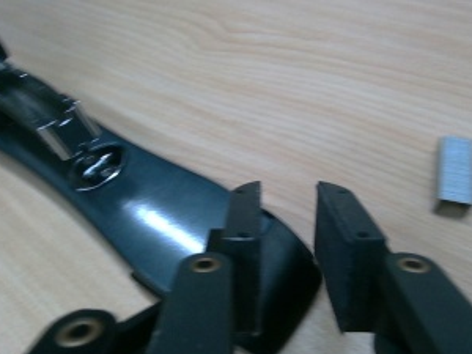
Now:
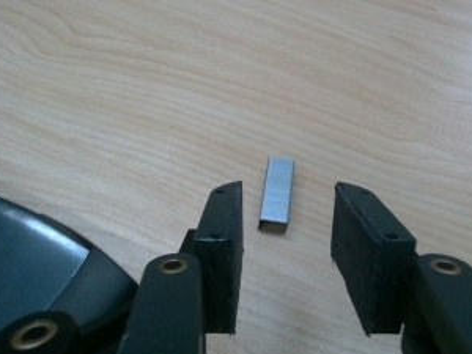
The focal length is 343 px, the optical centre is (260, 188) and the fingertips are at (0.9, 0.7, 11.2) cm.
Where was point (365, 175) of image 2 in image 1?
out of view
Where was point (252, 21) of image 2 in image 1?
[400, 8]
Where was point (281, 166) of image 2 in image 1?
[455, 149]
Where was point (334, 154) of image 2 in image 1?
out of view
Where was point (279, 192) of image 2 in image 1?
[455, 175]
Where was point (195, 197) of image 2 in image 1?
[358, 176]
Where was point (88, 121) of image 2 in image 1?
[246, 105]
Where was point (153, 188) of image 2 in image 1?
[313, 166]
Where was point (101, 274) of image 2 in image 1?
[280, 240]
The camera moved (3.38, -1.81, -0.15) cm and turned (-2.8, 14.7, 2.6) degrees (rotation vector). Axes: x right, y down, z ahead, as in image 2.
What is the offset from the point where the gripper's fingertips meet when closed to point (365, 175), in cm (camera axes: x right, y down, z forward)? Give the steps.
Match in image 1: out of view, so can't triangulate
Depth ≈ 17.5 cm
Right of the camera = (x - centre x) · depth / focal length = (365 - 260) · 17.5 / 343 = 5.4 cm
Down from the camera = (y - centre y) · depth / focal length = (175 - 188) · 17.5 / 343 = -0.7 cm
Offset = (right, down, depth) - fingertips = (5.4, -0.7, 17.5) - (0.9, 0.7, 11.2) = (4.5, -1.4, 6.3) cm
Would closing now pinch that exact spot? no
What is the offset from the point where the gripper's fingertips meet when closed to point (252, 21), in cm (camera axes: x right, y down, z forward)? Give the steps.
Match in image 1: (400, 8)
Lens distortion: small
With the camera's turn undone = (400, 8) rotated by (2.8, -14.7, -2.6) degrees = (299, -5)
Disparity in x = 299 - 252 = 47 px
Pixels from centre = 299 - 260 = 39 px
Depth = (focal length · move right - pixels from centre · move ahead) / disparity = (343 · 3.38 - 39 · (-0.15)) / 47 = (1159.34 - (-5.85)) / 47 = 1165.19 / 47 = 24.8 cm
Right of the camera = (x - centre x) · depth / focal length = (252 - 260) · 24.8 / 343 = -0.6 cm
Down from the camera = (y - centre y) · depth / focal length = (21 - 188) · 24.8 / 343 = -12.1 cm
Offset = (right, down, depth) - fingertips = (-0.6, -12.1, 24.8) - (0.9, 0.7, 11.2) = (-1.5, -12.8, 13.6) cm
Would closing now pinch that exact spot? no
